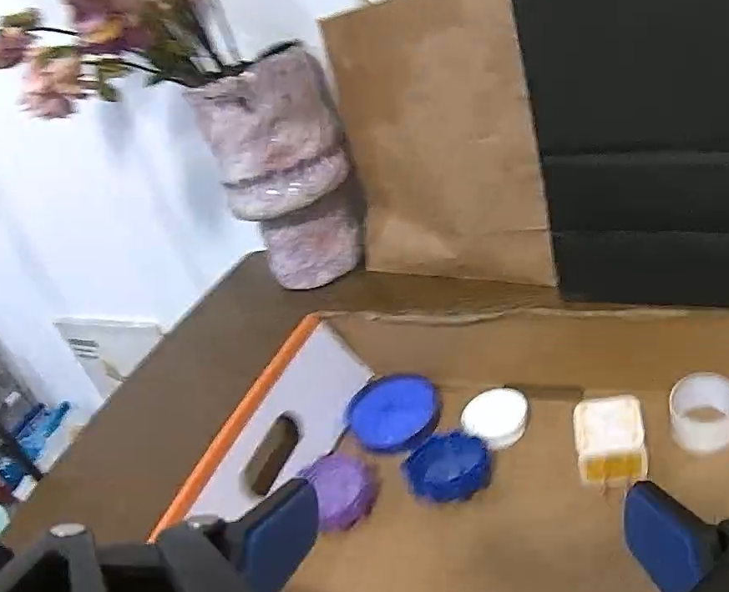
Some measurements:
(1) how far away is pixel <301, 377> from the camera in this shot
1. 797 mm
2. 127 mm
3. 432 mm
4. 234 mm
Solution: 3
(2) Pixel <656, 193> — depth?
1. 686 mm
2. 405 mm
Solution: 2
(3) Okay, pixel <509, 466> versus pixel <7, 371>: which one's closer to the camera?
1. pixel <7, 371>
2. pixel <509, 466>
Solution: 2
